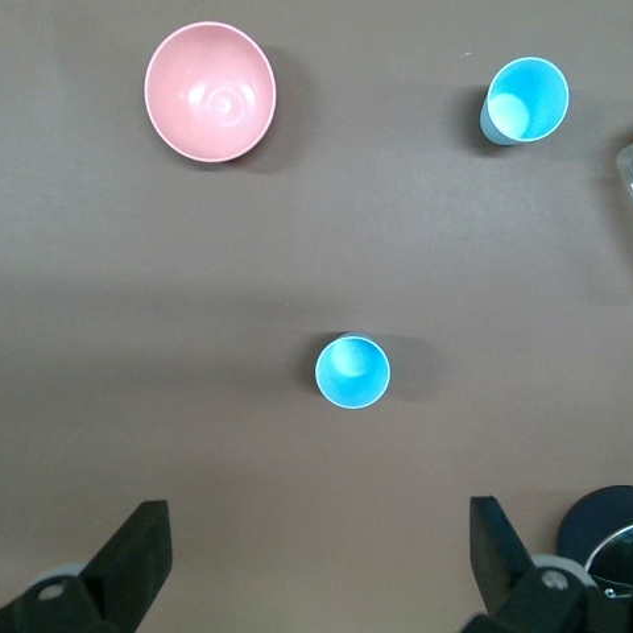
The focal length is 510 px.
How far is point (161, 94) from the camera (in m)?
0.540
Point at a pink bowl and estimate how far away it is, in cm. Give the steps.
Location: (210, 85)
Endpoints: (145, 92), (274, 92)
Size in the image = 274 - 145 = 129 px
Physical size ~ 13.5 cm
Depth = focal length * physical size / size in the image = 510 * 13.5 / 129 = 53.4 cm
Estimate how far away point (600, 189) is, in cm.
57.4
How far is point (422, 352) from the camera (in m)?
0.611
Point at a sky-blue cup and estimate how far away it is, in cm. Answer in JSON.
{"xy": [526, 104], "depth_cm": 55.2}
